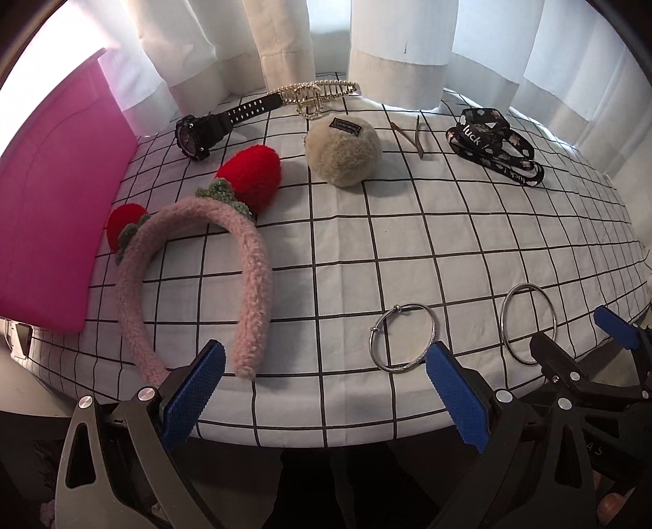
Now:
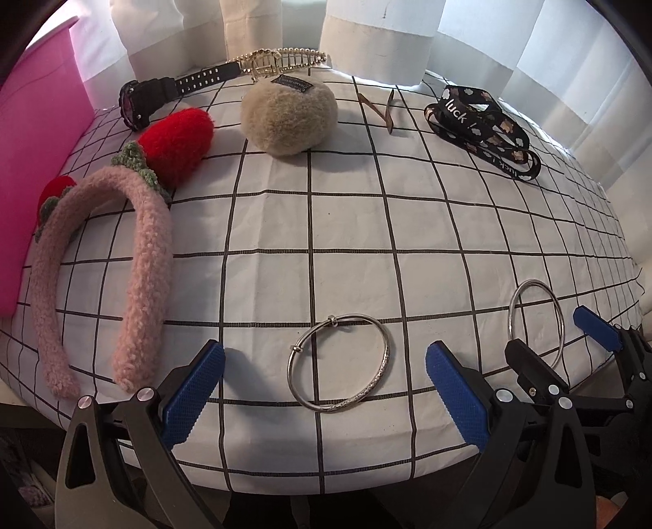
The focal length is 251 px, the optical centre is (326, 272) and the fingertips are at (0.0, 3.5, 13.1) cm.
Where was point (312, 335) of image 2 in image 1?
[384, 319]
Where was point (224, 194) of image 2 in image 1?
[303, 219]
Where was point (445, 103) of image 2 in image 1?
[462, 128]
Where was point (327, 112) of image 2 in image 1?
[376, 151]
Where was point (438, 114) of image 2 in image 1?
[457, 137]
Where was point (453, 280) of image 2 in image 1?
[477, 275]
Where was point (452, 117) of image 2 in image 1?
[469, 140]
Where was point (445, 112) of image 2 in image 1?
[463, 136]
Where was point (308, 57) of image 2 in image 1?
[341, 87]
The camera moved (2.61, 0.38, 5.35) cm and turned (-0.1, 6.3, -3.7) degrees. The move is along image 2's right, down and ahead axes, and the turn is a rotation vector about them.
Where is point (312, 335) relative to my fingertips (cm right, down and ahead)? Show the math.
Same point in image 1: (384, 319)
Lens distortion: too large to triangulate
Estimated depth ≈ 11.9 cm
Right of the camera = (x − centre x) × depth / focal length = (312 − 326) × 11.9 / 251 = -0.7 cm
Down from the camera = (y − centre y) × depth / focal length = (335 − 272) × 11.9 / 251 = 3.0 cm
From the fingertips = (right, down, depth) − fingertips = (-0.7, 3.0, 11.9) − (0.0, 3.5, 13.1) = (-0.7, -0.5, -1.2) cm
If I closed now, would that point be between the fingertips? yes
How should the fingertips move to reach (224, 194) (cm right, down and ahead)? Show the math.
Same point in image 1: (303, 219)
Lens distortion: too large to triangulate
Estimated depth ≈ 14.2 cm
Right of the camera ≈ -6.4 cm
Down from the camera ≈ -4.9 cm
From the fingertips = (right, down, depth) − fingertips = (-6.4, -4.9, 14.2) − (0.0, 3.5, 13.1) = (-6.4, -8.4, 1.1) cm
If I closed now, would that point be between the fingertips? no
